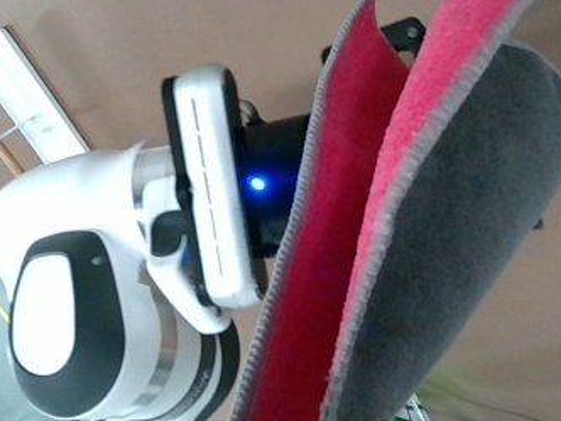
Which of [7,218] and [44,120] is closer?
[7,218]

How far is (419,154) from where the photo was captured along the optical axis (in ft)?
0.547

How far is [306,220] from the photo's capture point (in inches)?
7.57

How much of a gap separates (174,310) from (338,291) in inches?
7.95

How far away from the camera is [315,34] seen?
66.6 centimetres

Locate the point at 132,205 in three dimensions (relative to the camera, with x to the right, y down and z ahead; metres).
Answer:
(-0.079, -0.003, 0.353)

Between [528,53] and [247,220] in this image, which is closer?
[528,53]

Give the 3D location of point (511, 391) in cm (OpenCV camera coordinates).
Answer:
(29.5, 23.2, 82.7)

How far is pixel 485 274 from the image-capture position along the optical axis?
0.222 meters

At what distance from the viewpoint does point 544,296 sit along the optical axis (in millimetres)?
714

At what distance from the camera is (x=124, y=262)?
35.9cm

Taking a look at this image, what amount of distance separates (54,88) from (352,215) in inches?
32.13

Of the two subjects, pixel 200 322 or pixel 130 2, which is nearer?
pixel 200 322

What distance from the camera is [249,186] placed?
31.0 centimetres

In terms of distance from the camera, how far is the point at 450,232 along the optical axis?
0.699ft

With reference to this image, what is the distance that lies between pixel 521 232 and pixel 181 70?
2.009 ft

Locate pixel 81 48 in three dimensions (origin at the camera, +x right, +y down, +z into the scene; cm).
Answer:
(-25.5, -20.8, 84.6)

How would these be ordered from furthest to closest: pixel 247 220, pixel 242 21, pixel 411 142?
pixel 242 21, pixel 247 220, pixel 411 142

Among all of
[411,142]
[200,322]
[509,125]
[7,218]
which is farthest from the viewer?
[7,218]

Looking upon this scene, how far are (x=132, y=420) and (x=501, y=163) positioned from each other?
27.7 centimetres

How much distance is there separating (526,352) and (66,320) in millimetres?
603

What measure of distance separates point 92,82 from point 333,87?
2.386ft

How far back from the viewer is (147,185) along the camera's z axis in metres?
0.348
